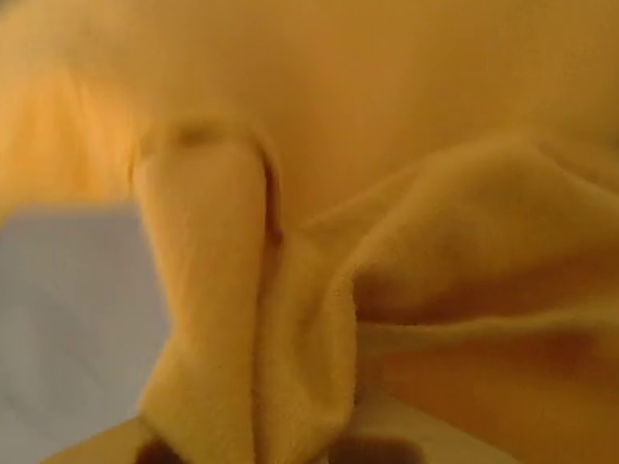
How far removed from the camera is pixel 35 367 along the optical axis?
1.944ft

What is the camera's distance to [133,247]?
52.4 cm

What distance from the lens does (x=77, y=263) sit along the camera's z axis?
578 mm

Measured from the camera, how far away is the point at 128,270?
0.52m

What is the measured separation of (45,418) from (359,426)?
22.17 inches

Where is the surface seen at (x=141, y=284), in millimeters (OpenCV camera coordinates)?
(-136, 42, 508)

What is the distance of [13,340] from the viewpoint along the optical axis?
0.63m

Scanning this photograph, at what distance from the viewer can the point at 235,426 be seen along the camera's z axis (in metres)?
0.07

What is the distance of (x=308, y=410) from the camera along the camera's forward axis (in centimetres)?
7.5

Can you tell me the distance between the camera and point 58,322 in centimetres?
58.1

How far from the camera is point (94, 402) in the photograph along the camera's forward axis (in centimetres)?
51.9

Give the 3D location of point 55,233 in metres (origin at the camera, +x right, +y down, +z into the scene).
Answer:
(-0.255, 0.002, 0.620)

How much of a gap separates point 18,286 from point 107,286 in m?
0.17

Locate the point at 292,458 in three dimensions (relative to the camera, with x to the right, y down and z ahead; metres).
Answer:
(-0.002, 0.024, 0.069)
